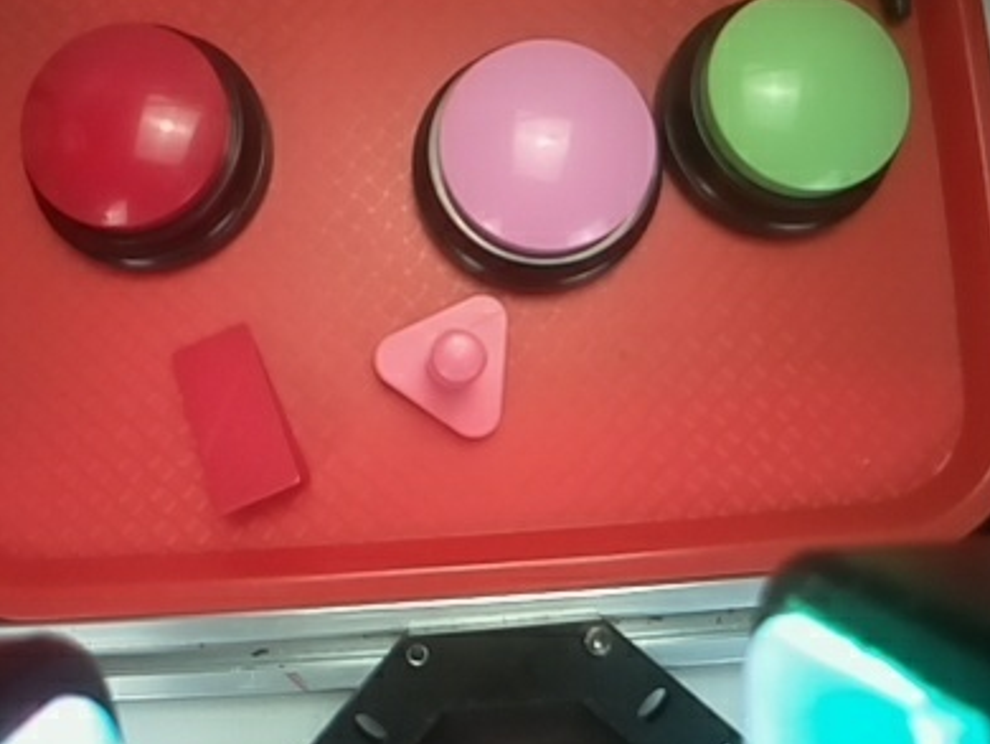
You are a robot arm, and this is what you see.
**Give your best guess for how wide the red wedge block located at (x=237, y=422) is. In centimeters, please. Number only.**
3.3

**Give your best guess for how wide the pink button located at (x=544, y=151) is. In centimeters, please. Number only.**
7.5

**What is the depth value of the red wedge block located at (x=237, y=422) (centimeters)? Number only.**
29.0

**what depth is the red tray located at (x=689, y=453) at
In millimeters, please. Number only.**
300

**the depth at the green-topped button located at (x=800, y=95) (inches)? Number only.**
10.8

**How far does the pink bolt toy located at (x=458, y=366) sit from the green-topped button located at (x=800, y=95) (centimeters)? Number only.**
14.7

